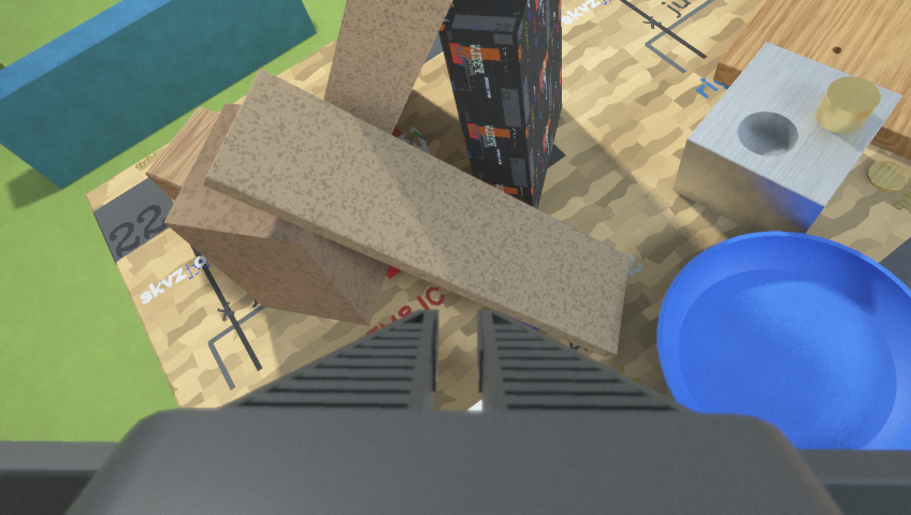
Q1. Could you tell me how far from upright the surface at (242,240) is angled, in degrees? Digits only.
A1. 0

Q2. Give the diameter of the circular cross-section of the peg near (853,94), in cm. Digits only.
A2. 2

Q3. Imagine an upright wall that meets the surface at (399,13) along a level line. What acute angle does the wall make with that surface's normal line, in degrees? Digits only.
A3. 90

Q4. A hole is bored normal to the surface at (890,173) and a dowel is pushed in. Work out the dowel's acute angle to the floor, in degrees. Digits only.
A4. 90

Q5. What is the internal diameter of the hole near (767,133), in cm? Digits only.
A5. 3

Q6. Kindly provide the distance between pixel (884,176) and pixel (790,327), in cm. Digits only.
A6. 11

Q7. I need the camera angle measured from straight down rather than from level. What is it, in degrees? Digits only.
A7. 29

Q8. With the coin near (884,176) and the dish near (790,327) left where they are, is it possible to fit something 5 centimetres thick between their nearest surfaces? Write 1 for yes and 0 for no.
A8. 1

